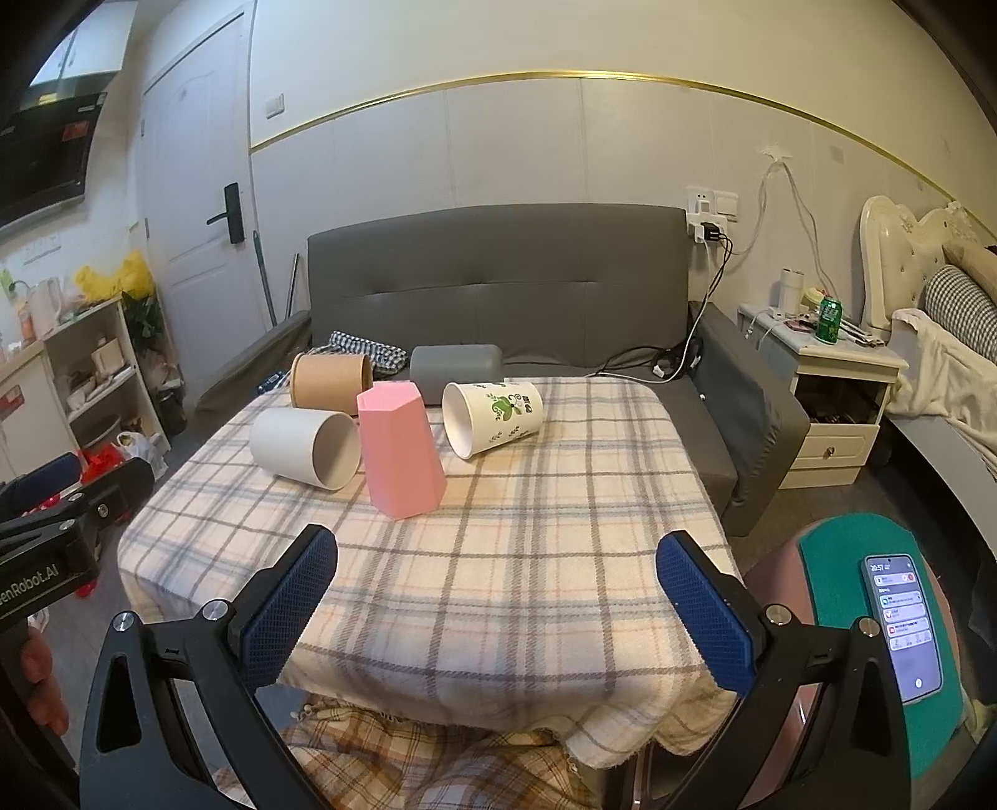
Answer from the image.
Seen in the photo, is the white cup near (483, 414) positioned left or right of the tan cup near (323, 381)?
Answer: right
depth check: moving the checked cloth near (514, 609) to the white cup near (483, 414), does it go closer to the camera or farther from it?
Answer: farther
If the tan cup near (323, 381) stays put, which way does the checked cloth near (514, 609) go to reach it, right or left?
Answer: left
